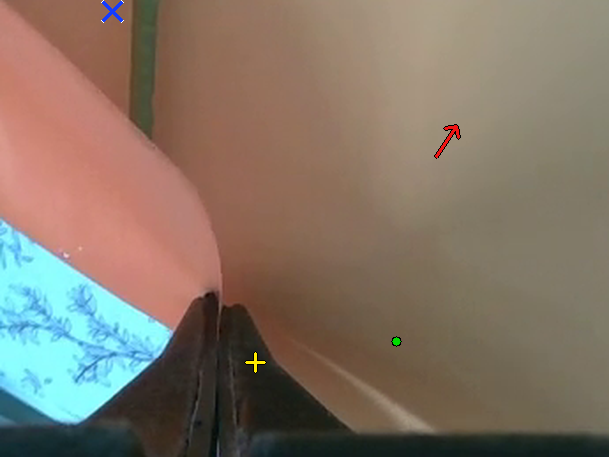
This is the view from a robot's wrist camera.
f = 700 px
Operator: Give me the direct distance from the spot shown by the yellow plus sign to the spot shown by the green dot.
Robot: 5.3 cm.
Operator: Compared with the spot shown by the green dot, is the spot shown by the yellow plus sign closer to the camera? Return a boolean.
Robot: True
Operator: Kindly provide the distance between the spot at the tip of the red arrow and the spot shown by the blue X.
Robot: 7.6 cm.
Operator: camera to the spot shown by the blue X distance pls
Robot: 14.6 cm.
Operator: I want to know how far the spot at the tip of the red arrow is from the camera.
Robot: 12.9 cm.
